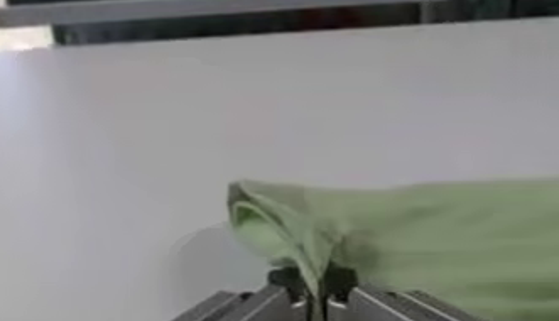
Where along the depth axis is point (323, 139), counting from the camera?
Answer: approx. 35.7cm
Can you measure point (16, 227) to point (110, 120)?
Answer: approx. 12.7cm
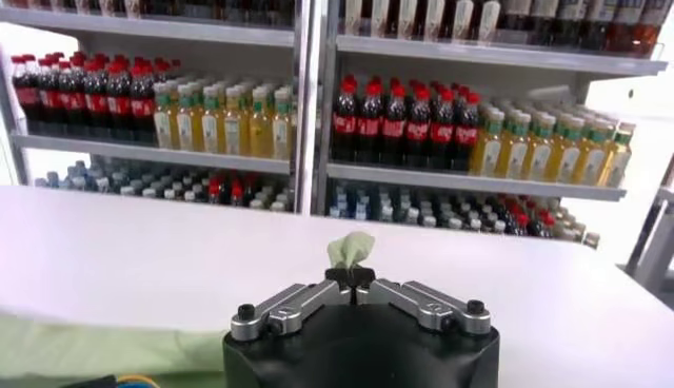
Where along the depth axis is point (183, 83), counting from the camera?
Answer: approx. 110.8cm
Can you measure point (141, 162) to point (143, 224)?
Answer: approx. 99.3cm
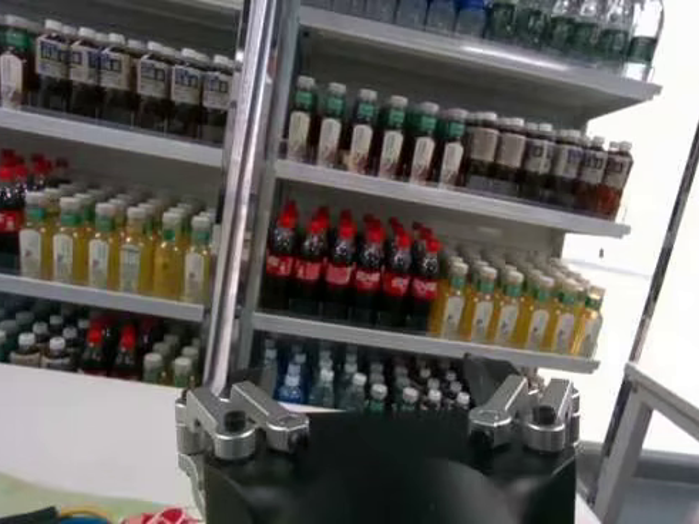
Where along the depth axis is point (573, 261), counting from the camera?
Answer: approx. 149.2cm
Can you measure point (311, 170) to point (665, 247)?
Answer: approx. 82.6cm
